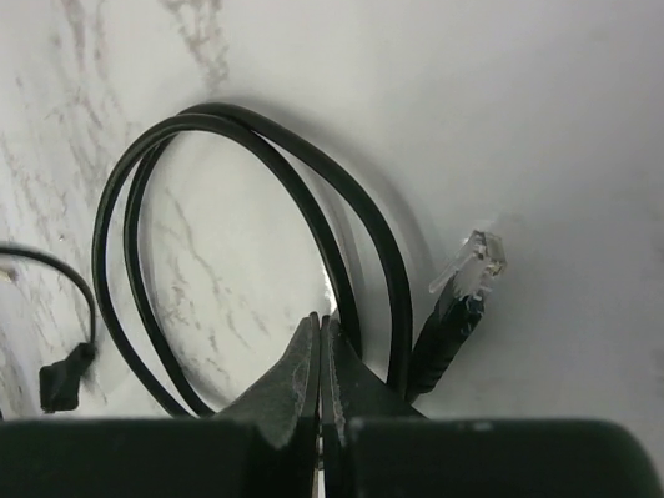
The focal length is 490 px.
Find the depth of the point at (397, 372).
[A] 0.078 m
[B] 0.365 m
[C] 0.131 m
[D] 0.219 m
[C] 0.131 m
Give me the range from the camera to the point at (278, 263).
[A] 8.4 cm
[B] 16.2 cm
[B] 16.2 cm
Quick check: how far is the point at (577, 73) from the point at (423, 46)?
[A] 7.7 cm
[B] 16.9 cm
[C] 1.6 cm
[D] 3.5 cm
[D] 3.5 cm
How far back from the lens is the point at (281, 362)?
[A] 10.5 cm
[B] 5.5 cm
[A] 10.5 cm
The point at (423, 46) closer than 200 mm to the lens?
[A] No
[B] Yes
[B] Yes
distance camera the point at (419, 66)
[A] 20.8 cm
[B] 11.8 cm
[B] 11.8 cm
